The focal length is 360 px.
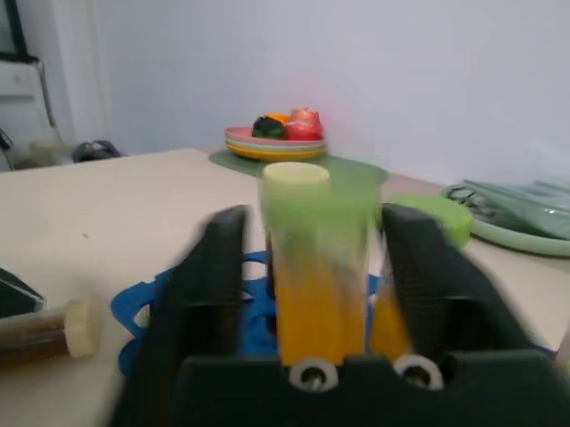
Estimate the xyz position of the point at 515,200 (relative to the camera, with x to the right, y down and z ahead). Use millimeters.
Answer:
(247, -14, 388)

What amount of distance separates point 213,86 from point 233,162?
0.309 metres

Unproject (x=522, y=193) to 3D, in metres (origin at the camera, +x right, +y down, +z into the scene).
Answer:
(0.273, -0.023, 0.415)

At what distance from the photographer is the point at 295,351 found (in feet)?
0.404

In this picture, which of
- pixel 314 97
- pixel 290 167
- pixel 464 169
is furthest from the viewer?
pixel 314 97

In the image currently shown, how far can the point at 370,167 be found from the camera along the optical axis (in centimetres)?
65.3

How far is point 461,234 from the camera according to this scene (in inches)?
5.08

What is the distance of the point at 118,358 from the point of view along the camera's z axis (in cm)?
20.9

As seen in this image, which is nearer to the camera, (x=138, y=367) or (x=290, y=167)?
(x=138, y=367)

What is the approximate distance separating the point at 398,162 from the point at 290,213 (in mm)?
558

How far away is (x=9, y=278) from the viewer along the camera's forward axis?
151 millimetres

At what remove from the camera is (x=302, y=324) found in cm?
12.0

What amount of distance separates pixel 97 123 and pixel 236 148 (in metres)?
0.962

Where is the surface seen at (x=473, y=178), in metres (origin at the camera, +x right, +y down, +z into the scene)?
(0.284, -0.053, 0.544)

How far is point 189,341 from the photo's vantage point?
2.86 inches

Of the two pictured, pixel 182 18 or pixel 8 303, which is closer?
pixel 8 303

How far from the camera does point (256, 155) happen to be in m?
0.639

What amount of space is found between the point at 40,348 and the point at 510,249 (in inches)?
16.24

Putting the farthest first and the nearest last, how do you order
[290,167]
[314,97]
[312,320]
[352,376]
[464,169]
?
[314,97] > [464,169] > [290,167] > [312,320] > [352,376]

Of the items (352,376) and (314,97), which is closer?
(352,376)

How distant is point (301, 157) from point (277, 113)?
0.169 m

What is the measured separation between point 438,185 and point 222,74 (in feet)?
1.837

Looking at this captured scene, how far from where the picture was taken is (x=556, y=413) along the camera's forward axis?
4.9 cm
